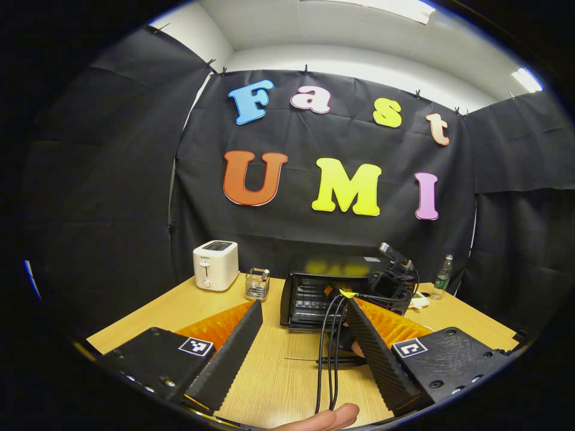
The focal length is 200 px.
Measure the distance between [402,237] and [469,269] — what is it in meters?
0.544

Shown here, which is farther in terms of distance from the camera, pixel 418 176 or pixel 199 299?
pixel 418 176

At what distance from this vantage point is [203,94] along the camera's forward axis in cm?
79.9

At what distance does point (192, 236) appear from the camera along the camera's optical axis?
83.8cm

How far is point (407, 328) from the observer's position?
7.8 cm

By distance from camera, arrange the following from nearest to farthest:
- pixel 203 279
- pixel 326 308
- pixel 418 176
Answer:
pixel 326 308 → pixel 203 279 → pixel 418 176

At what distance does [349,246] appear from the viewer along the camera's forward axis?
2.661 feet

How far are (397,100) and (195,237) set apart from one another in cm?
143.2

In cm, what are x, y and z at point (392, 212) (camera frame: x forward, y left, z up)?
(80.5, -49.3, 1.7)

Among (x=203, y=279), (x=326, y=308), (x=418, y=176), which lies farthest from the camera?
(x=418, y=176)

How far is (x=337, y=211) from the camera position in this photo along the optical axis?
2.685ft

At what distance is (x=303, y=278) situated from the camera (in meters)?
0.383

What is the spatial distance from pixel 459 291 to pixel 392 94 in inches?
57.14

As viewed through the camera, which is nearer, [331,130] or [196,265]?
[196,265]

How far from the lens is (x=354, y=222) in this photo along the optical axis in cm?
81.3

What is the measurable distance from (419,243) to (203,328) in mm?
1005

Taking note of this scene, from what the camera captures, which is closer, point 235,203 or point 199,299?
point 199,299

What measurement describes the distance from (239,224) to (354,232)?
0.510 metres

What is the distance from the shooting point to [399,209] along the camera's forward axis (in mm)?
803

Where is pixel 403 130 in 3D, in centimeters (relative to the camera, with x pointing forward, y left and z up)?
(82.8, -62.9, 55.0)

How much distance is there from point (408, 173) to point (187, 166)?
1109 millimetres

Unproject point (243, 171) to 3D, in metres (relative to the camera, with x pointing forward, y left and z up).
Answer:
(0.830, 0.202, 0.225)

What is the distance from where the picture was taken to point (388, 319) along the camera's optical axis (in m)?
0.095
